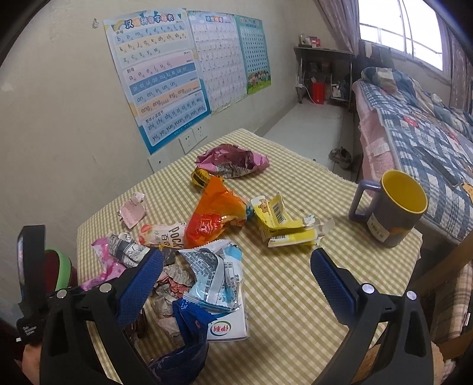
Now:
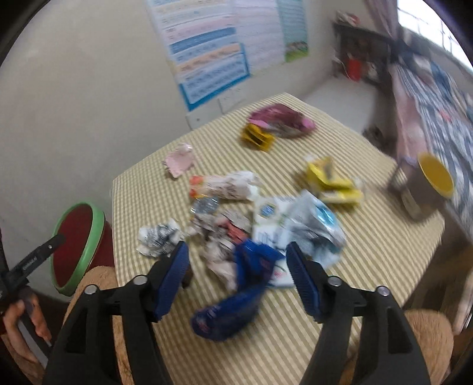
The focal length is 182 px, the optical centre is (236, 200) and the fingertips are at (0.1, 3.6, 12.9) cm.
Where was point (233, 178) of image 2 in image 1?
[178, 227]
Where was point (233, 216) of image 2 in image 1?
[172, 272]
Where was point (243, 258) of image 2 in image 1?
[180, 315]
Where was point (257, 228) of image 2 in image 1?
[195, 281]
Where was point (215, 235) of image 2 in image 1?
[160, 290]
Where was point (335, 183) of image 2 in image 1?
[282, 226]
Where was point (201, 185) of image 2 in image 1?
[149, 233]
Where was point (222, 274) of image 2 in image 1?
[165, 329]
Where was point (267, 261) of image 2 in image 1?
[198, 320]
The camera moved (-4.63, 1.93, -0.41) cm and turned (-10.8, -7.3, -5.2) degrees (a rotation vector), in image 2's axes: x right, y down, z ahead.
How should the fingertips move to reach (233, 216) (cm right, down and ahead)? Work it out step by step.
In image 1: (172, 272)
Lens distortion: too large to triangulate
Estimated depth ~ 20.2 cm
Right of the camera = (x - centre x) * depth / focal length = (233 - 236) * 20.2 / 182 = -0.3 cm
Down from the camera = (y - centre y) * depth / focal length = (216 - 200) * 20.2 / 182 = 1.8 cm
From the fingertips = (right, down, depth) - fingertips = (-0.3, 1.8, 20.2) - (0.1, 3.6, 12.9) = (-0.4, -1.8, 7.3) cm
If I closed now, would that point be between the fingertips? no
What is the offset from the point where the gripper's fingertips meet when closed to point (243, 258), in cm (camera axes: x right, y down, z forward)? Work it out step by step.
In image 1: (180, 315)
Lens distortion: too large to triangulate
Estimated depth ~ 15.8 cm
Right of the camera ~ 0.6 cm
Down from the camera ~ 5.3 cm
From the fingertips = (right, down, depth) - fingertips = (0.6, 5.3, 15.8) - (0.1, 3.6, 12.9) = (0.5, 1.7, 2.9) cm
If I closed now, would that point be between the fingertips? no
